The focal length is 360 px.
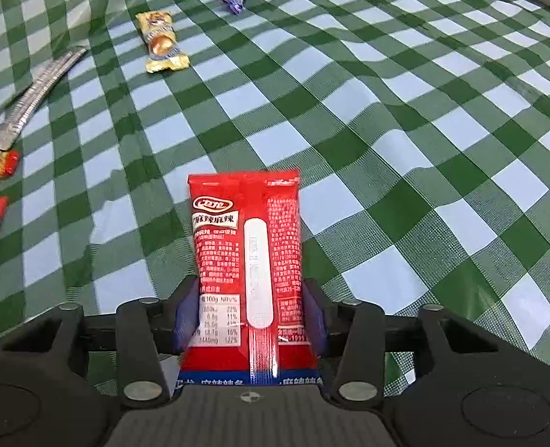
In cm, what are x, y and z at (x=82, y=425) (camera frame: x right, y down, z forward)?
(-2.9, 3.2, 4.5)

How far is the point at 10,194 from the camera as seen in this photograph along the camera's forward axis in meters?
0.237

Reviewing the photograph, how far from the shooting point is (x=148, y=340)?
0.075 meters

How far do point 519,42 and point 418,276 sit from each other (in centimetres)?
28.9

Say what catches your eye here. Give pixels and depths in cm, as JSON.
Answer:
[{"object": "green-and-white checked tablecloth", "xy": [425, 145], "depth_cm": 20.9}]

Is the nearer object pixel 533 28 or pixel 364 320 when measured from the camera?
pixel 364 320

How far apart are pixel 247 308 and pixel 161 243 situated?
82 mm

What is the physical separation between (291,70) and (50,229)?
21.1 cm

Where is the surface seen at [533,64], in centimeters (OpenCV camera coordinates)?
(23.9, -13.7, 24.7)

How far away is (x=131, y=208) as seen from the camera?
210 millimetres

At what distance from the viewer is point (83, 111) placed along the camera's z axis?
11.13 inches

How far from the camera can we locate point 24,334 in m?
0.068

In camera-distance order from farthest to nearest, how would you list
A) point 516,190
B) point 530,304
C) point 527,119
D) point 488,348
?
1. point 527,119
2. point 516,190
3. point 530,304
4. point 488,348

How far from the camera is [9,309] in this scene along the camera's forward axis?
176 millimetres

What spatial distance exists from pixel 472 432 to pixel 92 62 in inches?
16.42

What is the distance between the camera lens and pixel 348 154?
0.690ft

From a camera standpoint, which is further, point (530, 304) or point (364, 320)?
point (530, 304)

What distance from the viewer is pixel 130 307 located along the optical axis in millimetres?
89
